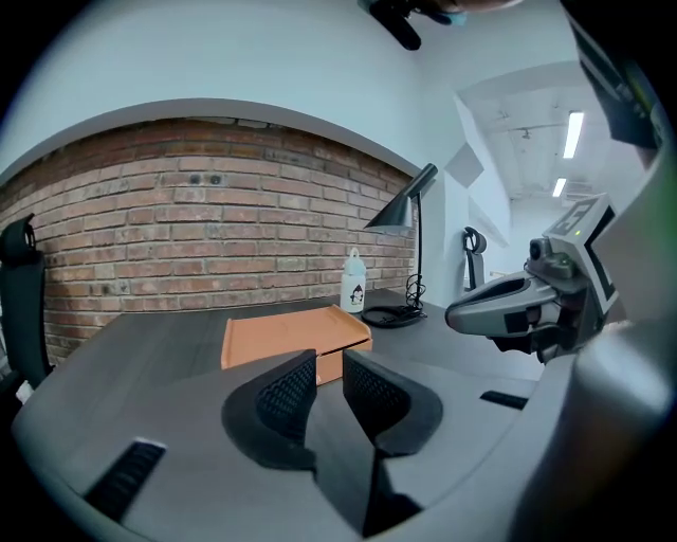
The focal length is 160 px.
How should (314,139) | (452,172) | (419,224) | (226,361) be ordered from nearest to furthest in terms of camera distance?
1. (226,361)
2. (419,224)
3. (314,139)
4. (452,172)

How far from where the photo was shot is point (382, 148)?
60.4 centimetres

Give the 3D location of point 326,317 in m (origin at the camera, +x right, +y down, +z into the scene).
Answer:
(-0.027, 0.104, 0.351)

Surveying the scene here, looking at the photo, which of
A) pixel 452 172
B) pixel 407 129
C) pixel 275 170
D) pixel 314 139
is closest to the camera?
pixel 275 170

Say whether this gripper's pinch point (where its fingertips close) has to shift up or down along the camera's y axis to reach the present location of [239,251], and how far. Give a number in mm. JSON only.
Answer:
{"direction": "up", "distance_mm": 124}

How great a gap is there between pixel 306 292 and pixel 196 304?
0.425 meters

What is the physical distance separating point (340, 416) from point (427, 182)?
645 millimetres

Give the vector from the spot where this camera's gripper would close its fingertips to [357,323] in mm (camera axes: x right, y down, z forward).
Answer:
(30, 51, 200)

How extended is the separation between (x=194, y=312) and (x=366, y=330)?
573 mm

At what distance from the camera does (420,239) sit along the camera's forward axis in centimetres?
48.7

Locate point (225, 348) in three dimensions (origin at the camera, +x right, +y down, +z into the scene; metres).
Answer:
(-0.163, 0.113, 0.190)

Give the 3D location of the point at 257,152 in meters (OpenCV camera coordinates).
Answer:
(-0.300, -0.441, 0.475)

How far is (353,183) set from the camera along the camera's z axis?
701 millimetres

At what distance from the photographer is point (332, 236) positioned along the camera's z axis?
2.257 feet

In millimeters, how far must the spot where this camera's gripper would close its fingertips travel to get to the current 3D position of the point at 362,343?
184

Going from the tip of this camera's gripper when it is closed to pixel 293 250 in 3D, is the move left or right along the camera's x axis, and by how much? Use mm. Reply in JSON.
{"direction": "left", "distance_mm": 184}

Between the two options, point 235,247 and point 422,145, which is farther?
point 422,145

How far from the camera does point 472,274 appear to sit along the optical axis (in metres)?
0.773

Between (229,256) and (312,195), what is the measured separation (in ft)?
1.309

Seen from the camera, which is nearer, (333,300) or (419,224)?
(419,224)

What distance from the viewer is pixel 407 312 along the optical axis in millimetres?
504

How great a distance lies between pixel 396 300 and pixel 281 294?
509 mm

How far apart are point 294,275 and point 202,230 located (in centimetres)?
37.6

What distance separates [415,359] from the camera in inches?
12.11

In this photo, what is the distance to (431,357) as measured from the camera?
12.22 inches

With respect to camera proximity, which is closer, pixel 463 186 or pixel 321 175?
pixel 321 175

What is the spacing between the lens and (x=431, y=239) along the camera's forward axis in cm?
90.8
